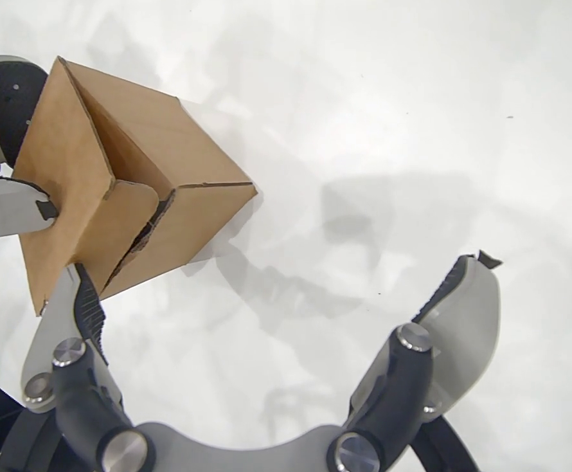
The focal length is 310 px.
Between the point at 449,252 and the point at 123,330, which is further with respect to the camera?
the point at 123,330

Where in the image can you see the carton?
[136, 189]

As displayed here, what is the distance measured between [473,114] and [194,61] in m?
0.16

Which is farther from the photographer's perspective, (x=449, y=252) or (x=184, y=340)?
(x=184, y=340)

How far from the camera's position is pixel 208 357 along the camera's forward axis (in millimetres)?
225

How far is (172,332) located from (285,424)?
0.352 feet

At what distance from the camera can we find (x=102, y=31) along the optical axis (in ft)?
0.66

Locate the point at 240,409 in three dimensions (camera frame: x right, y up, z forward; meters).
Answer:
(-0.035, -0.130, 0.225)

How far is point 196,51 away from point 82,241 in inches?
5.47

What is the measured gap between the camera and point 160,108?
0.17m

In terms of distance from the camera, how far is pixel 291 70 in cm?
17.2

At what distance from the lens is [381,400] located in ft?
0.23

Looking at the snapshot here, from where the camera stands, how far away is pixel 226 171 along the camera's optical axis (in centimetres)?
17.3

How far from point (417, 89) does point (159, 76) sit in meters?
0.16

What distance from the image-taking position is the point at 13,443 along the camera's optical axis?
0.210 ft

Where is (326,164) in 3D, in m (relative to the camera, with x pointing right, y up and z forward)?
(0.021, 0.041, 0.175)

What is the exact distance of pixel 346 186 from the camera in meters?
0.17

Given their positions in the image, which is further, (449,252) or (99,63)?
(99,63)
